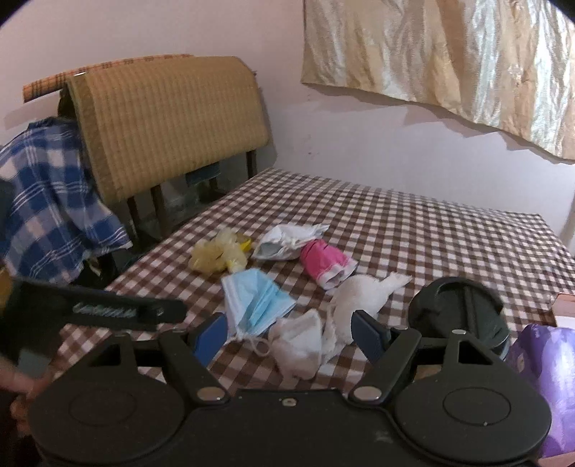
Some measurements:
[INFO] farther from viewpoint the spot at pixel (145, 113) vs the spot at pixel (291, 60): the spot at pixel (291, 60)
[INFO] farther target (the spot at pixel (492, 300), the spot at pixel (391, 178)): the spot at pixel (391, 178)
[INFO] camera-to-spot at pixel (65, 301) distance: 10.2 centimetres
